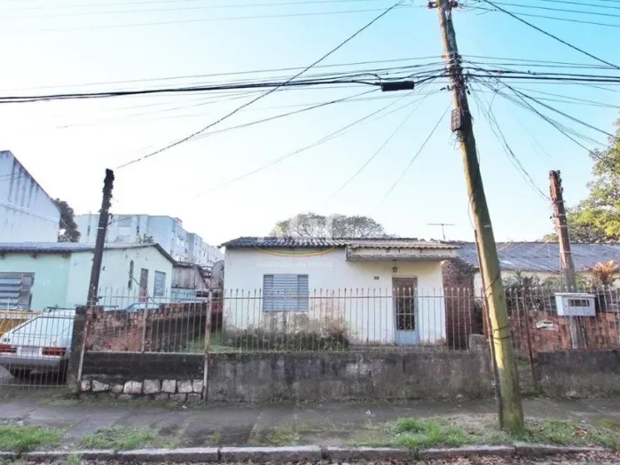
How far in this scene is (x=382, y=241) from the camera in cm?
1303

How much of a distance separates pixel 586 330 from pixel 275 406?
6.89m

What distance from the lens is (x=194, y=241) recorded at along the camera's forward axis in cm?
4853

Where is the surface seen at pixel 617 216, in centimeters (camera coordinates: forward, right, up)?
(1142, 886, 46)

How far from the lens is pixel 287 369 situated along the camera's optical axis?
6.83m

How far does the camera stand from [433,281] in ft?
42.2

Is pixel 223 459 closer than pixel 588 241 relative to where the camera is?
Yes

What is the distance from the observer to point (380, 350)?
7.22 m

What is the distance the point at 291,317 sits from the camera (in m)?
12.2

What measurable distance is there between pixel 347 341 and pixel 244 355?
19.1 ft

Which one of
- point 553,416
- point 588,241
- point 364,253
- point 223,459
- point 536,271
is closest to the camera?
point 223,459

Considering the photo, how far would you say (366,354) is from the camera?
22.8 ft

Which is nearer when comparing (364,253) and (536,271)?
(364,253)

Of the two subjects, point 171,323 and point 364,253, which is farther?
point 364,253

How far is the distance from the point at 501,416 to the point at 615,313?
4479mm

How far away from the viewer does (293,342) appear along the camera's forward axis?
33.9 feet

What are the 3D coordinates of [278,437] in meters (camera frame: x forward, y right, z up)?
(5.05, -0.42, -2.74)

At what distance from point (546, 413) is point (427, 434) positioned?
2.55 metres

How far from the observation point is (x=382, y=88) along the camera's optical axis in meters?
6.20

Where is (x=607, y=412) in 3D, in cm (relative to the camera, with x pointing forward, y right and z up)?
(633, 477, -290)

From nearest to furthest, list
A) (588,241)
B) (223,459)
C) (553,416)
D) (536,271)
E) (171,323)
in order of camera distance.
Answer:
(223,459)
(553,416)
(171,323)
(536,271)
(588,241)

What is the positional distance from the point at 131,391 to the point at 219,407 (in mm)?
1682

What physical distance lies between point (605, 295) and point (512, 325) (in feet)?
6.31
